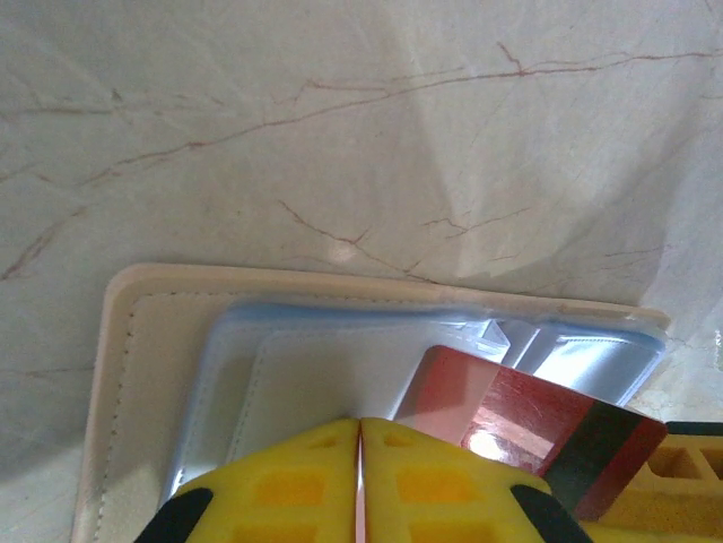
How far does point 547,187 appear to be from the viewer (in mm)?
91

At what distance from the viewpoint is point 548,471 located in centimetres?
9.2

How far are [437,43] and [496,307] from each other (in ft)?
0.20

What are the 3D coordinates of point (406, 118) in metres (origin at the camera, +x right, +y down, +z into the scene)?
(0.008, -0.024, 0.068)

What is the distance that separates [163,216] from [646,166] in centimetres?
10.6

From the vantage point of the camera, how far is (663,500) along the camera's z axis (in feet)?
0.32

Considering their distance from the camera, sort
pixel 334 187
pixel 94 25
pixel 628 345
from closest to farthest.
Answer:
pixel 94 25 → pixel 334 187 → pixel 628 345

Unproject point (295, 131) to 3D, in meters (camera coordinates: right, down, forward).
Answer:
(-0.008, -0.020, 0.062)

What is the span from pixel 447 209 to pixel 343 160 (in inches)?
0.96

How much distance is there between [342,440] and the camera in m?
0.08

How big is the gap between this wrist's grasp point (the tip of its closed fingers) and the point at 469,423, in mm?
25

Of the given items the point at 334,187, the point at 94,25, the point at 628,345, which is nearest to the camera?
the point at 94,25

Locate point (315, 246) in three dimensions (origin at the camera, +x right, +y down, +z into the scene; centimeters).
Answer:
(-0.6, -0.4, 7.3)

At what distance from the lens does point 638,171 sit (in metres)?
0.10

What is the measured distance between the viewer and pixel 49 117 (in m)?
0.05

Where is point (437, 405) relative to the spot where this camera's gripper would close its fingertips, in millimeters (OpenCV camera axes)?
(18, -6, 6)

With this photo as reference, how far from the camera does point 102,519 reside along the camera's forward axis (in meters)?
0.08

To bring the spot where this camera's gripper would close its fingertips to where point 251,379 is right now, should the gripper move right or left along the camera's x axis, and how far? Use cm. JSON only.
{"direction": "left", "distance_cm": 1.9}

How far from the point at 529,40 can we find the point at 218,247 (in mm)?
59

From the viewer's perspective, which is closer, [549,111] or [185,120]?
[185,120]

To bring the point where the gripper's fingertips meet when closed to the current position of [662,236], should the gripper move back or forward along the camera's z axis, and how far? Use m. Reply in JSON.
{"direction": "forward", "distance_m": 0.032}

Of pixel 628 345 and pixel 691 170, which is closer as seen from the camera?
pixel 691 170

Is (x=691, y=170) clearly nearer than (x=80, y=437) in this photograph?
No

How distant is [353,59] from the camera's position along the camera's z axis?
0.06 meters

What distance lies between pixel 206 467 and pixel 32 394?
0.108 ft

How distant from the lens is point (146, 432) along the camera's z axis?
75 mm
